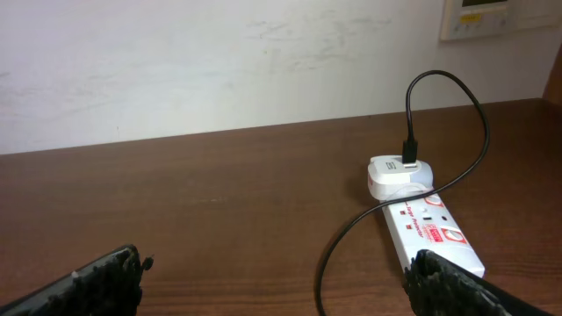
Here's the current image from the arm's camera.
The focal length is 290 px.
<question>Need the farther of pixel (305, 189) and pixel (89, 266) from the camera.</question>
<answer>pixel (305, 189)</answer>
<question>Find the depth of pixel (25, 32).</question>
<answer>52.9 cm</answer>
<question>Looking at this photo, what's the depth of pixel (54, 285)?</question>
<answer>6.5 cm</answer>
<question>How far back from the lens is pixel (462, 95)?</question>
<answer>59.3 cm</answer>
